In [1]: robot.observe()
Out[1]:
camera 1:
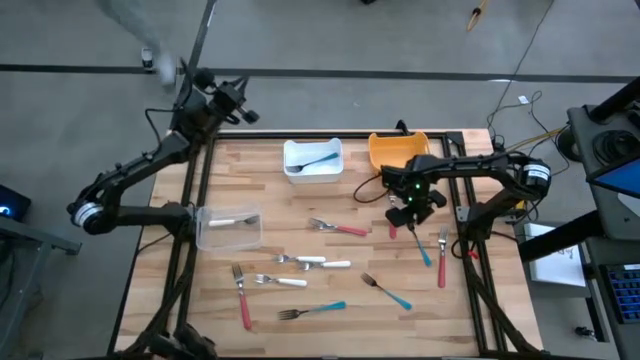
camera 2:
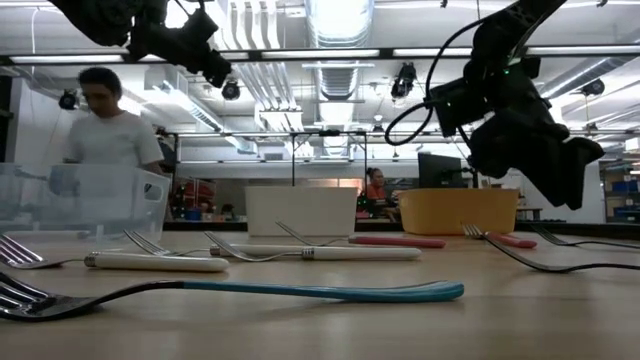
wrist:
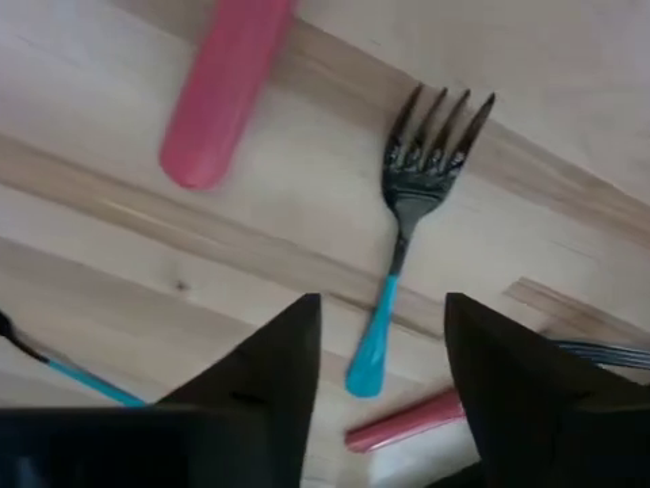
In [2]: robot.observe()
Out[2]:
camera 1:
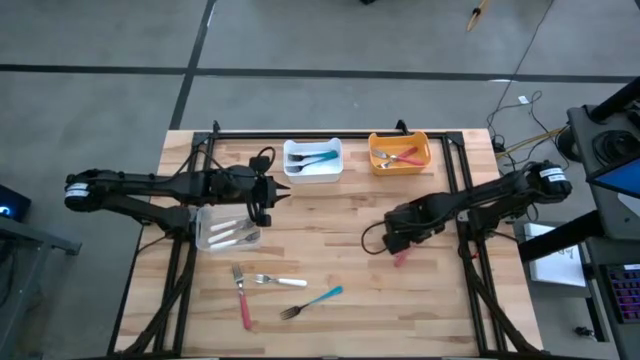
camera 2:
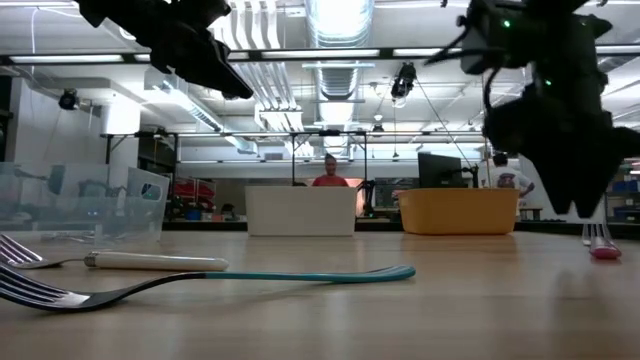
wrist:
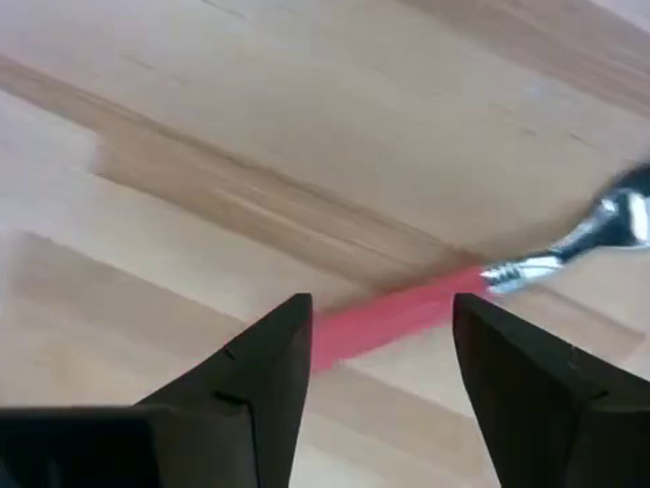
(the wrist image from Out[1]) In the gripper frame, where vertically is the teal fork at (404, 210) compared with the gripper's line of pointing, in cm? Up 1.4 centimeters.
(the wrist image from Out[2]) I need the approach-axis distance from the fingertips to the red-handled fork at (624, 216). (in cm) 2.6 centimeters.
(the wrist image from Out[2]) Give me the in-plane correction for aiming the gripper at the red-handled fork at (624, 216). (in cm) Right 6.9 centimeters; up 1.7 centimeters.
